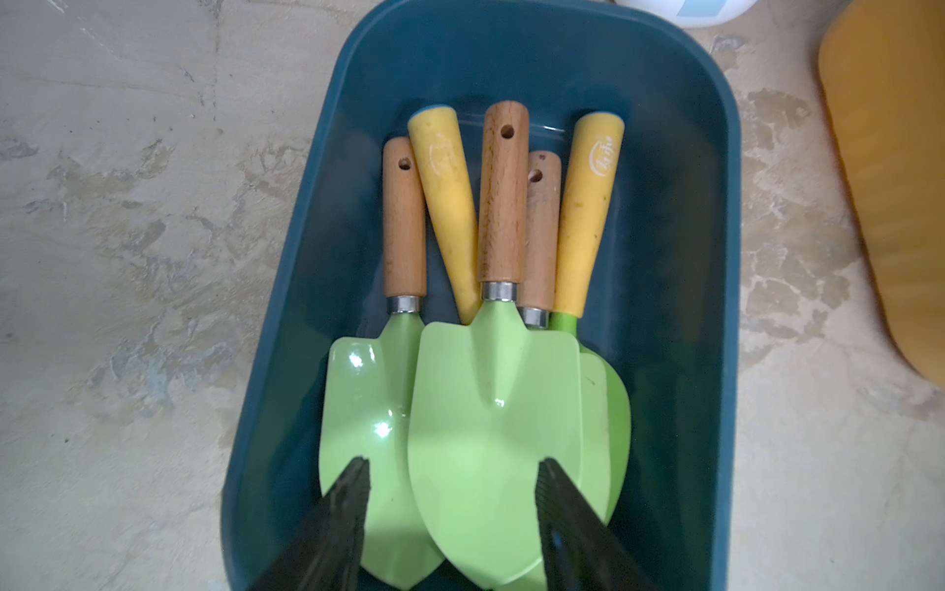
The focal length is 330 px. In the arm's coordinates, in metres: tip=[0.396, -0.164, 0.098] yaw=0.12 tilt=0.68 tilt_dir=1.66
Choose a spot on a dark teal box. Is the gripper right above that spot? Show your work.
Dark teal box: pixel (690, 205)
Going straight down, the gripper lands at: (457, 439)
Error right in the image ≈ 0.100 m
Error up in the image ≈ 0.091 m
Image right, in the arm's axes = (cos(yaw), sin(yaw)) = (cos(0.12), sin(0.12)) = (0.993, 0.120)
Image up, in the arm's axes = (-sin(yaw), cos(yaw)) = (-0.120, 0.993)
Move = error right × image right + error up × image up = 0.100 × (0.993, 0.120) + 0.091 × (-0.120, 0.993) = (0.088, 0.102) m
New position = tip + move = (0.396, -0.164) + (0.088, 0.102) = (0.484, -0.062) m
Distance to move = √(0.088² + 0.102²) = 0.135 m
Lined up (within 0.02 m)? 0.135 ≥ 0.02, so no
